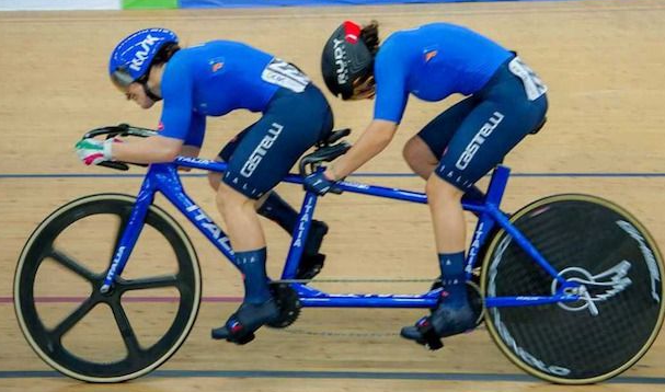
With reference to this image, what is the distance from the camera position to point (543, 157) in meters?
12.7

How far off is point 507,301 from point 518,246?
0.18 m

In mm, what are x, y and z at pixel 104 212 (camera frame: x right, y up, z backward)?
(-757, -56, -7416)

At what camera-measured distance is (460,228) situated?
7155 mm

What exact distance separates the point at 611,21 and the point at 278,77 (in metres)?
10.8

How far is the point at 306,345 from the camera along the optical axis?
8.12m

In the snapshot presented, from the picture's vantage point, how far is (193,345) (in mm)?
8134

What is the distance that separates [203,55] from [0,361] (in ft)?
4.70

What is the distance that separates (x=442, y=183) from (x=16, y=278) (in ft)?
4.75

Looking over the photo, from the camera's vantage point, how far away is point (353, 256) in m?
10.1

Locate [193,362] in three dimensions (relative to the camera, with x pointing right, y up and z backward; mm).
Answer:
(-487, -585, -7813)

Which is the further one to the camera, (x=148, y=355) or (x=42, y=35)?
(x=42, y=35)

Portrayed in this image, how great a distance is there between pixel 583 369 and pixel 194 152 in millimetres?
1563

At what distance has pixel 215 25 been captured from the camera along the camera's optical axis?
1849 cm

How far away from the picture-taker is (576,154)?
12.7m

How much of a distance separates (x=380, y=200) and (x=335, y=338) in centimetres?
336

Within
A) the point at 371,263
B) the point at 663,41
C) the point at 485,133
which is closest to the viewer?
the point at 485,133

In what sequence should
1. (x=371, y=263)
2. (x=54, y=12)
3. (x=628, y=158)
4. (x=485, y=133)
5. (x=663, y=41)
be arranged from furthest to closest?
(x=54, y=12) → (x=663, y=41) → (x=628, y=158) → (x=371, y=263) → (x=485, y=133)

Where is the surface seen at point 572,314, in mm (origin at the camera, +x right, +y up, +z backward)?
(785, -389, -7290)

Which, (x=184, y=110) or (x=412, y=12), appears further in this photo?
(x=412, y=12)

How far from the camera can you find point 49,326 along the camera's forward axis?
7487 millimetres

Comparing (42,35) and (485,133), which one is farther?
(42,35)

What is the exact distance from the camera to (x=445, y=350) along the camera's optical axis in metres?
7.94
